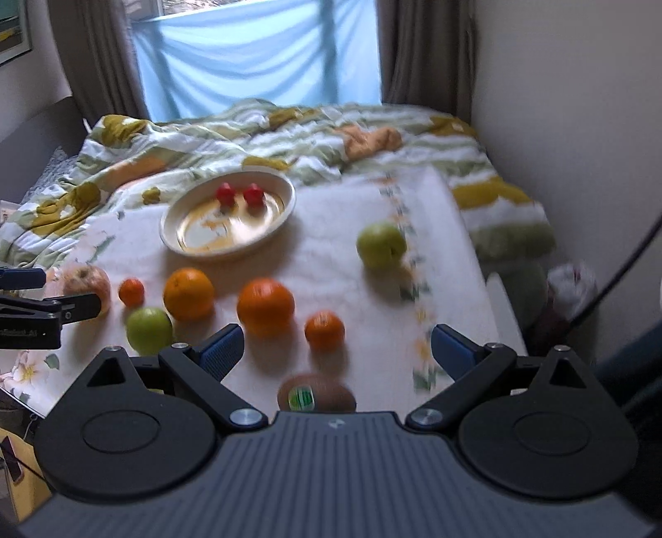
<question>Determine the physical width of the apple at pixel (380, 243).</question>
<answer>approximately 5.3 cm</answer>
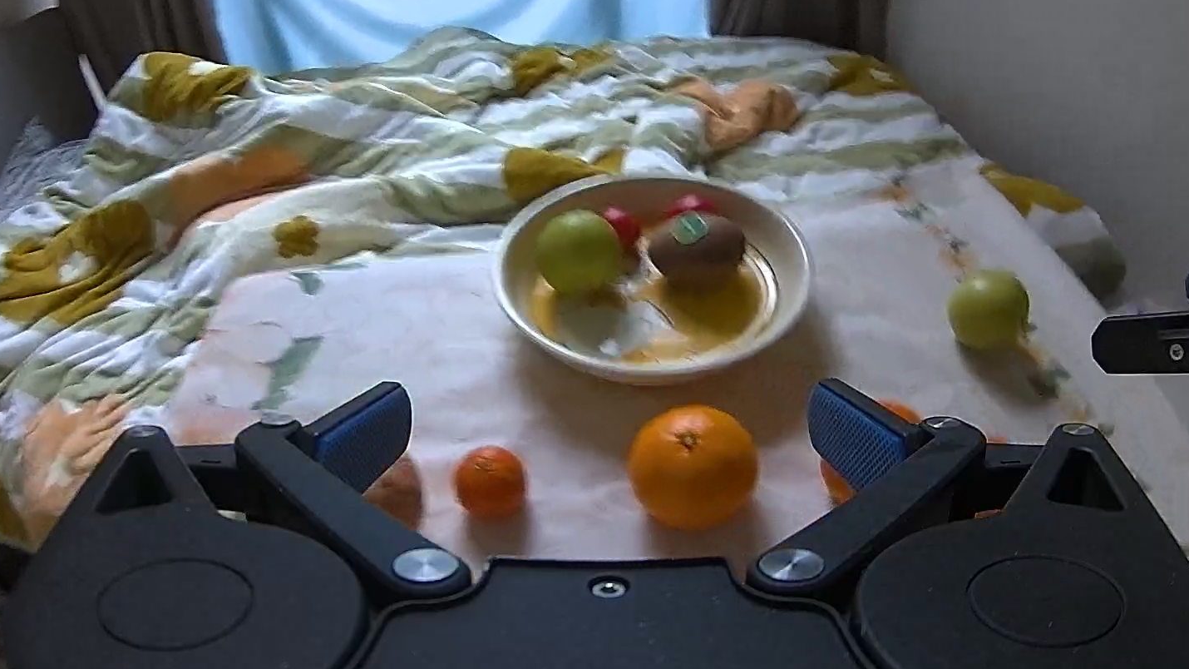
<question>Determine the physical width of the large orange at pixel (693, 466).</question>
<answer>approximately 5.6 cm</answer>
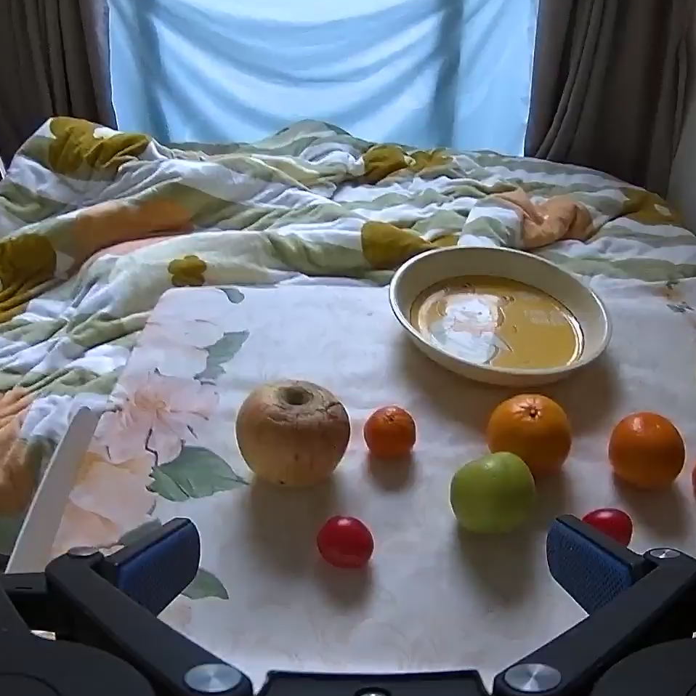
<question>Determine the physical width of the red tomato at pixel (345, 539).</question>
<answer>approximately 3.2 cm</answer>
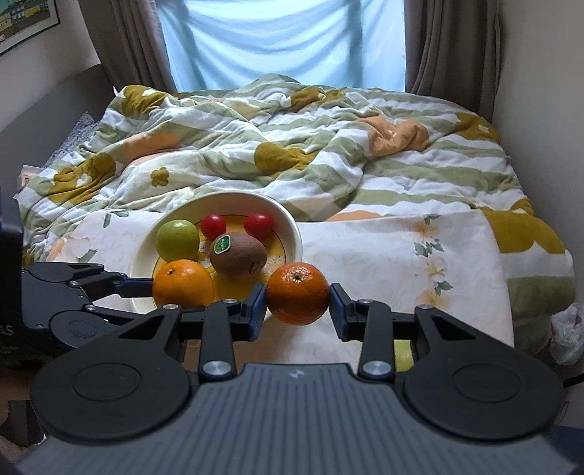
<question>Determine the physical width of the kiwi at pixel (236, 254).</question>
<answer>approximately 5.4 cm</answer>
